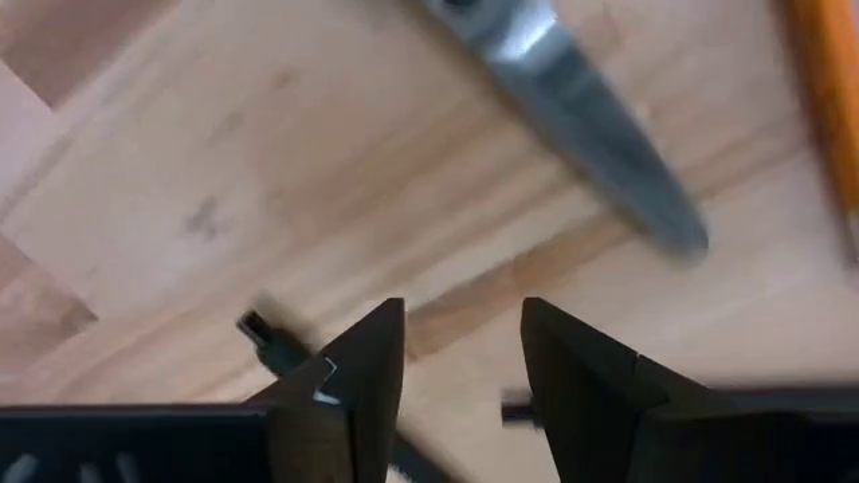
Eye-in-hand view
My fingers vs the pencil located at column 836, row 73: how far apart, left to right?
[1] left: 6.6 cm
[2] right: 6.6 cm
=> [2]
